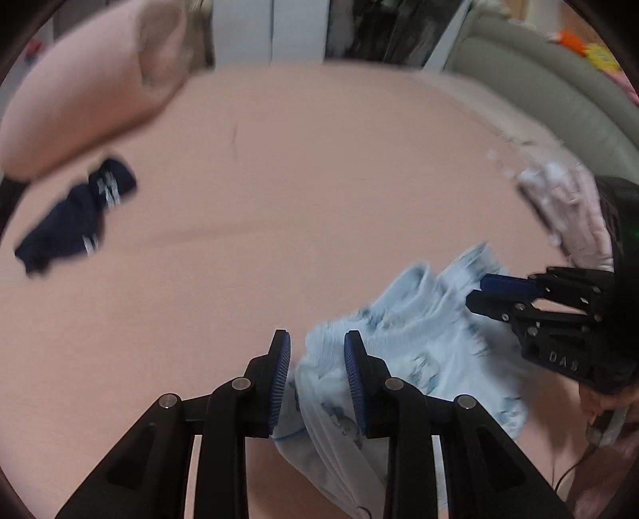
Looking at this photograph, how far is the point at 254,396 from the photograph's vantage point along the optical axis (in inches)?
3.08

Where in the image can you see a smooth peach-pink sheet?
[303,191]

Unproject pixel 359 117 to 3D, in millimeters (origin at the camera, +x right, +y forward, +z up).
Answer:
(87, 434, 310)

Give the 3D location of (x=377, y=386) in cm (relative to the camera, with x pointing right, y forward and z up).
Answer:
(2.3, 8.4, -4.4)

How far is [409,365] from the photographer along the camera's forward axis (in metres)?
0.186

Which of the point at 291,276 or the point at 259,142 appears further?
the point at 259,142

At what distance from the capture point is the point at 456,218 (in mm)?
302

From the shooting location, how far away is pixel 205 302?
0.694ft

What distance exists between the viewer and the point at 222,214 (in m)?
0.268

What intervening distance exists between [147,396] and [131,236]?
7.54 inches

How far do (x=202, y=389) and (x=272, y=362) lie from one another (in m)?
0.123

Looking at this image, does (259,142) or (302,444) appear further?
(259,142)

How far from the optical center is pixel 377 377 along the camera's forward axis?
9.0 cm

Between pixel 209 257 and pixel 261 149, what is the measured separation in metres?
0.204

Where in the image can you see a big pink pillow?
[88, 95]

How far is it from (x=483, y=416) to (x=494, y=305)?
0.145m

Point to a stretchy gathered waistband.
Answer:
[403, 339]

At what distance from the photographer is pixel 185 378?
0.175m

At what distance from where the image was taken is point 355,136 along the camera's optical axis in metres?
0.385

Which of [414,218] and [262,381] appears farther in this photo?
[414,218]
